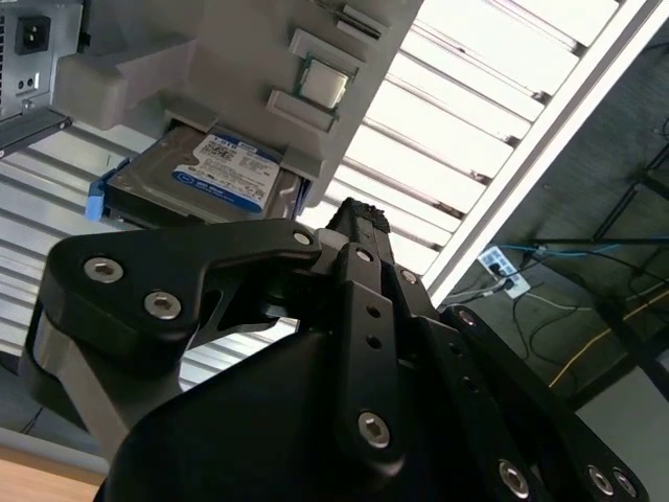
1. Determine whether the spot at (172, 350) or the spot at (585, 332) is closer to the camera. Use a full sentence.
In the comparison between the spot at (172, 350) and the spot at (585, 332), the closer to the camera is the spot at (172, 350).
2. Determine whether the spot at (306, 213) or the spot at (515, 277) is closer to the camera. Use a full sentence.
In the comparison between the spot at (306, 213) and the spot at (515, 277), the closer to the camera is the spot at (306, 213).
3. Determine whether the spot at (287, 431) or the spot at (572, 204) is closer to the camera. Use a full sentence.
In the comparison between the spot at (287, 431) and the spot at (572, 204), the closer to the camera is the spot at (287, 431).
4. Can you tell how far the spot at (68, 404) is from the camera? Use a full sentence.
The range from the camera to the spot at (68, 404) is 3.2 inches.
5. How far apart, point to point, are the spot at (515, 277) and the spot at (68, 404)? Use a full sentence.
From the spot at (515, 277) to the spot at (68, 404) it is 58.1 inches.
